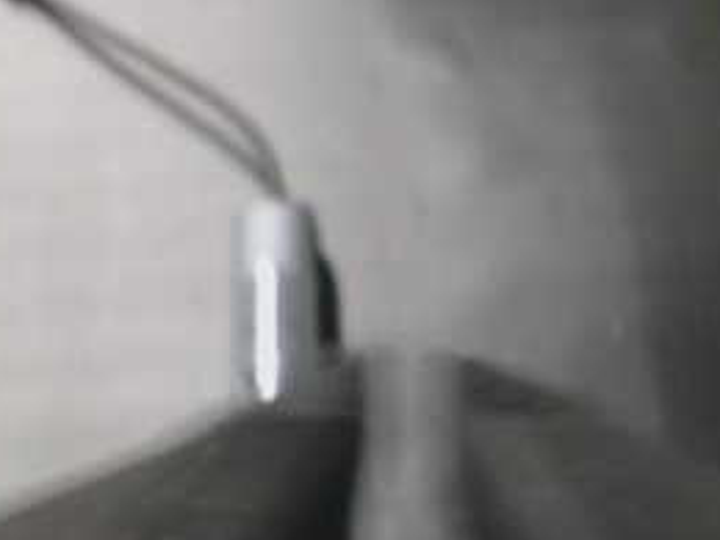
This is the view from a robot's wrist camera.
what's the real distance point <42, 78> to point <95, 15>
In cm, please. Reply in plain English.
distance from point <42, 78> to point <95, 15> is roughly 3.2 centimetres
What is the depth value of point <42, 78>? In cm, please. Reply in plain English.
The distance from the camera to point <42, 78> is 55.9 centimetres.
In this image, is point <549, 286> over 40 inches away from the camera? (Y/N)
N
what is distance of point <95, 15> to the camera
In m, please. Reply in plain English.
Point <95, 15> sits 0.577 metres from the camera.
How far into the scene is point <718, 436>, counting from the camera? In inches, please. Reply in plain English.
The camera is separated from point <718, 436> by 17.0 inches.
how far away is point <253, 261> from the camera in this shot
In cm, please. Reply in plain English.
The camera sees point <253, 261> at a depth of 46.6 centimetres.
